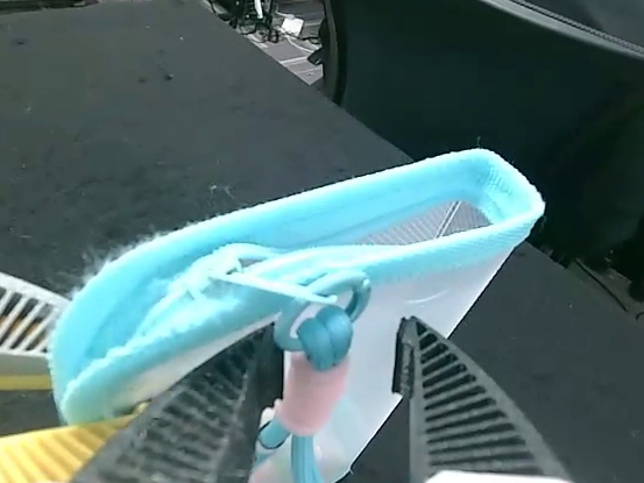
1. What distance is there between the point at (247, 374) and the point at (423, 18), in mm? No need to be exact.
about 559mm
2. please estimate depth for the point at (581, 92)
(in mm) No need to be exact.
about 546mm
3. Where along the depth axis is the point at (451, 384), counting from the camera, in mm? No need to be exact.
about 104mm
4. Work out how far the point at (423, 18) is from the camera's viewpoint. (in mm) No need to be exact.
about 580mm
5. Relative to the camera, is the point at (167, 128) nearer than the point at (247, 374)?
nope
